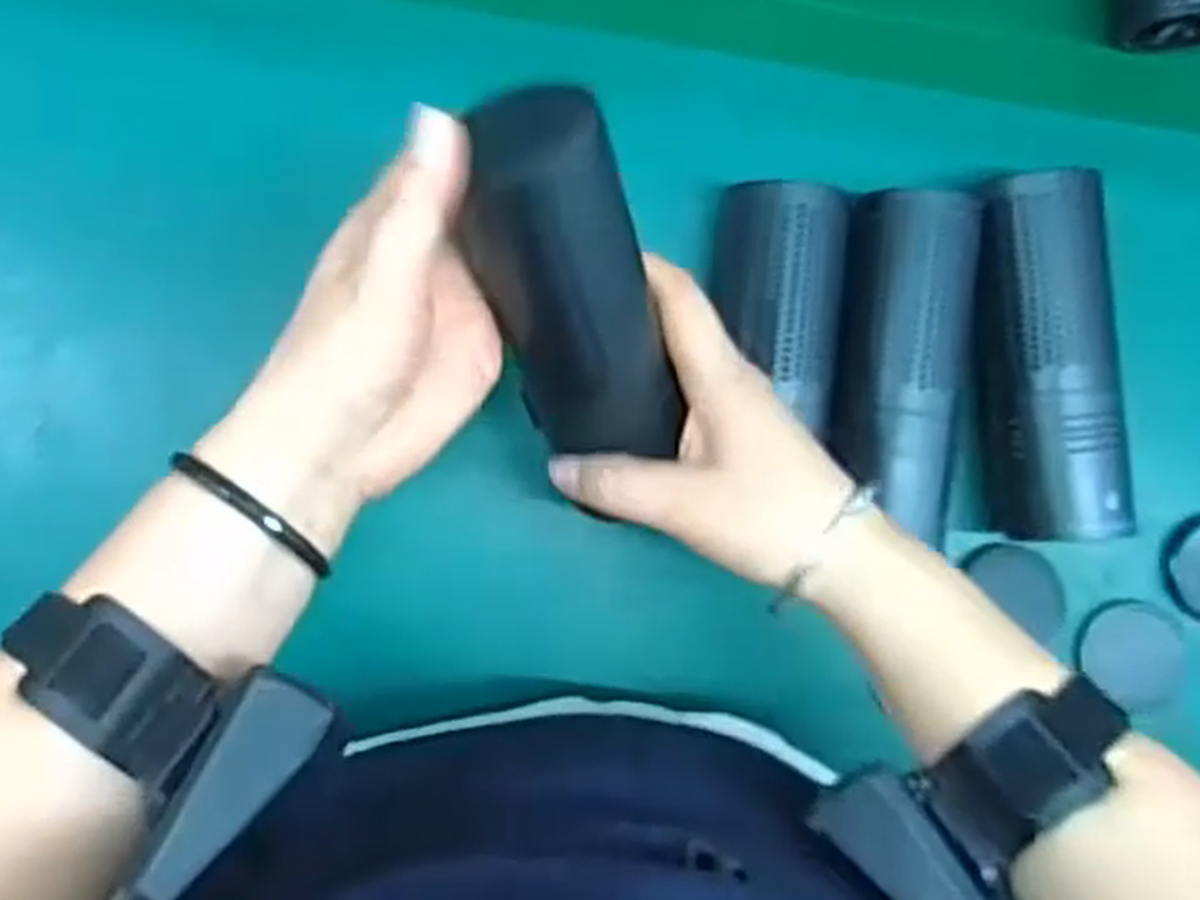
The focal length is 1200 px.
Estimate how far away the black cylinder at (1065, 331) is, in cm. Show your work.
Edges: (1030, 172), (1063, 542)
Physical span ~ 16.7 cm
Apparent span = sqrt((1063 - 1030)**2 + (542 - 172)**2) = 371 px
Depth = focal length * physical span / apparent span = 1200 * 16.7 / 371 = 54.0 cm
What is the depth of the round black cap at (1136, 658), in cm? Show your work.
Edges: (1132, 600), (1132, 717)
Physical span ~ 5.6 cm
Apparent span = 717 - 600 = 117 px
Depth = focal length * physical span / apparent span = 1200 * 5.6 / 117 = 57.4 cm
